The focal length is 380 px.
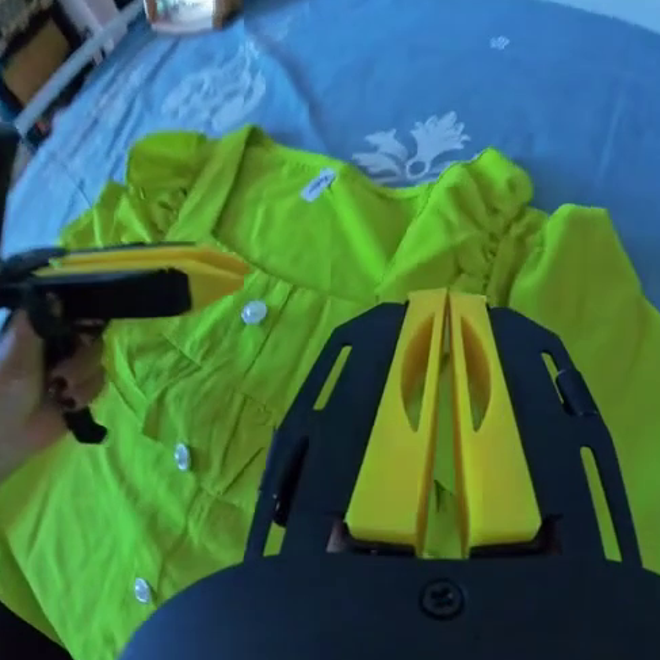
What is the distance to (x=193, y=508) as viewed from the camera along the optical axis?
42.5 cm

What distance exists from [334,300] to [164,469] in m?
0.301

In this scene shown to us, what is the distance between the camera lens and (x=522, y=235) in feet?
1.137

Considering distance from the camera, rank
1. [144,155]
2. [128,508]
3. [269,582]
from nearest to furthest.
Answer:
[269,582] < [128,508] < [144,155]

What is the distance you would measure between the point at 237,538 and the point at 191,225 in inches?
16.81

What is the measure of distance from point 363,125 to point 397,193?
15.7cm

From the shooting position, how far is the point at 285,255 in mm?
489

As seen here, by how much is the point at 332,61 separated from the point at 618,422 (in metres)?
0.731

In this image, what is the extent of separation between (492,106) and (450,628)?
575 mm

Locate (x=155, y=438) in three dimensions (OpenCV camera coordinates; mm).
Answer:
(-233, 138, 480)

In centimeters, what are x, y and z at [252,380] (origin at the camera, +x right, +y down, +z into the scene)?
(-8.9, 5.6, 44.0)

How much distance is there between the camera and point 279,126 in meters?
0.598

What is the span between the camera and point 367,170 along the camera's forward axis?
48.8cm

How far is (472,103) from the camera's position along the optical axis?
0.461 meters

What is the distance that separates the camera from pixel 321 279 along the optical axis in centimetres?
45.4

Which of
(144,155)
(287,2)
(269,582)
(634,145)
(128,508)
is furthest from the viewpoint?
(287,2)

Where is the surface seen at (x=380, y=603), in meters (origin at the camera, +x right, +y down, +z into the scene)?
(0.005, 0.039, 0.047)

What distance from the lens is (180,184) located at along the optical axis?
59.7 centimetres

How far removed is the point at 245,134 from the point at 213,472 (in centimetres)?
49.0

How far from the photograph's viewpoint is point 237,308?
485 millimetres

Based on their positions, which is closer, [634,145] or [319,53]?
[634,145]

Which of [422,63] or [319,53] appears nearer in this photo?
[422,63]

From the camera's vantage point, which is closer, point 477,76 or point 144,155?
point 477,76
